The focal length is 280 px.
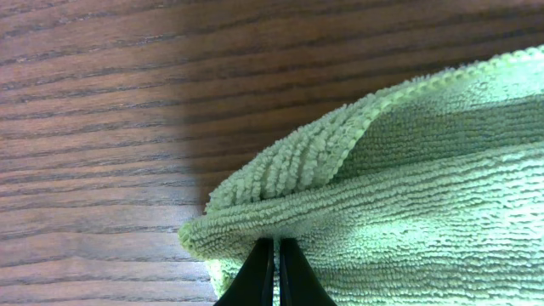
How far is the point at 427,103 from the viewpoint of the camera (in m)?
0.07

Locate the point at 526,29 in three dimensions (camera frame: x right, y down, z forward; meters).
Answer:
(0.065, -0.032, 0.070)

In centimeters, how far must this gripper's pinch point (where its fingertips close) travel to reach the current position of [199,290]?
3.5

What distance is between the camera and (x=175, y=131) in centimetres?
8.5

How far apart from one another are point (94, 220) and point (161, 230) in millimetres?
24

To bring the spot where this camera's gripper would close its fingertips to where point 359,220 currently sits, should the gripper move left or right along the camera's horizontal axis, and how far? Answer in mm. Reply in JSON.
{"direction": "right", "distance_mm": 25}

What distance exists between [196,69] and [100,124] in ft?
0.12

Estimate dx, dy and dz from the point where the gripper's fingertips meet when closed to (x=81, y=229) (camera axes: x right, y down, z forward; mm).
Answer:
(-69, -6, 4)

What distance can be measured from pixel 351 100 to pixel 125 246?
9.3cm

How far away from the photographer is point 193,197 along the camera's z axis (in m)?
0.09

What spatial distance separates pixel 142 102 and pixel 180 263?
5.9 centimetres

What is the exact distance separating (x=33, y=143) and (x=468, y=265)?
14.4cm

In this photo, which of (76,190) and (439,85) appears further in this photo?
(76,190)

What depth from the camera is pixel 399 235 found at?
0.08 metres

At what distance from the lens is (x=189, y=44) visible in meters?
0.08

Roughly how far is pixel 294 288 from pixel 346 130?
0.04 meters

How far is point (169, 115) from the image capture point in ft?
0.27

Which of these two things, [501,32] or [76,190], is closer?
[501,32]

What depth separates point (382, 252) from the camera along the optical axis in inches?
3.37

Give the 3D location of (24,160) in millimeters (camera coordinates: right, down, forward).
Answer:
(-83, 2, 91)

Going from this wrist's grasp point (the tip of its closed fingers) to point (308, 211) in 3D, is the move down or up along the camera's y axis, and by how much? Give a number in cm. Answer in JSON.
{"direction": "up", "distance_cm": 1.8}

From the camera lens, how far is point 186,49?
0.252 feet

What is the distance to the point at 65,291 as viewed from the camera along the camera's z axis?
10.9 centimetres

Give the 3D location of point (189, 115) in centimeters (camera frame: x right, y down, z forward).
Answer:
(-2.5, -1.2, 8.3)
